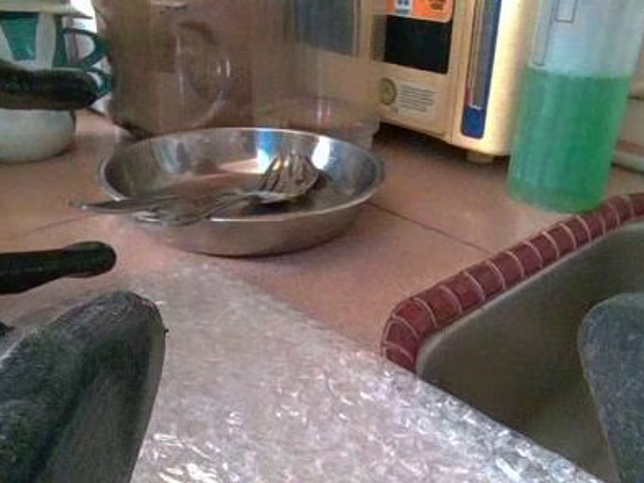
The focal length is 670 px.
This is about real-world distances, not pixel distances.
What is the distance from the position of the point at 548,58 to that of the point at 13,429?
1.273ft

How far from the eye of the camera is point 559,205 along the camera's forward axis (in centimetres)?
41.2

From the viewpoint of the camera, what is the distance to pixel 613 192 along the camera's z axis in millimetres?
445

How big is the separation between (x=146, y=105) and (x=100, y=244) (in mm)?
226

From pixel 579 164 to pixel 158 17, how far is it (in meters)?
0.291

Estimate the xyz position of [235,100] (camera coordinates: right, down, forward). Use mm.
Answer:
(-64, -103, 493)

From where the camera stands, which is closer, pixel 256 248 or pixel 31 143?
pixel 256 248

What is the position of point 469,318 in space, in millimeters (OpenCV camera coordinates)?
(73, 38, 324)

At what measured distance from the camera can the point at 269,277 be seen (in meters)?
0.323

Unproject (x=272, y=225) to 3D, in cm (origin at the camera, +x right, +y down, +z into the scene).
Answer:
(-2.4, -0.8, 32.4)

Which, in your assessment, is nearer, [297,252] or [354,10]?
[297,252]

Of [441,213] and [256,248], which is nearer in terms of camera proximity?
[256,248]

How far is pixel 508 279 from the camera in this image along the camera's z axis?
34.7cm

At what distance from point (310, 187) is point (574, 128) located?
16.2 centimetres

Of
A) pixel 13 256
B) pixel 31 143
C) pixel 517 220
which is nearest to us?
pixel 13 256

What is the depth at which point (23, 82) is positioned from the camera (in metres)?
0.244

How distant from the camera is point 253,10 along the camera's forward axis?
0.477 metres

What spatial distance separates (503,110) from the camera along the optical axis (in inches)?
16.94

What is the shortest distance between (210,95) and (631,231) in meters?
0.305

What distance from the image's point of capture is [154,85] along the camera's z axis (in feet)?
1.554

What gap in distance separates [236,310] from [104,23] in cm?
32.7

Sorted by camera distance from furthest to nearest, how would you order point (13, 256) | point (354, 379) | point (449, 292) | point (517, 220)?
point (517, 220), point (449, 292), point (13, 256), point (354, 379)

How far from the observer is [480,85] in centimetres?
43.8
